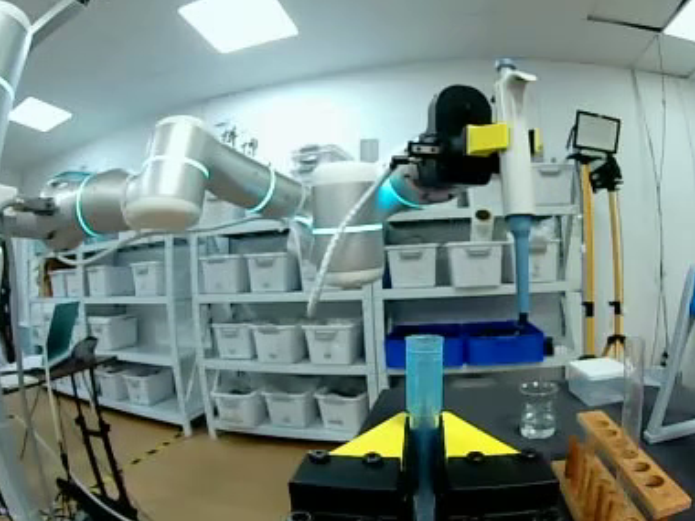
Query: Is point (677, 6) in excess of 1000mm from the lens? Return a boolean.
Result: True
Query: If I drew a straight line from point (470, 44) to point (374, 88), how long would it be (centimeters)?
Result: 79.4cm
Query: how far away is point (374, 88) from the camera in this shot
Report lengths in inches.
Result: 107.3in
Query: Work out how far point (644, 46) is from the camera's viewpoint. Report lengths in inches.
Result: 73.0in
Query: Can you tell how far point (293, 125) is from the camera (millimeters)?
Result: 2871mm
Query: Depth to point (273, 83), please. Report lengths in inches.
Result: 117.2in
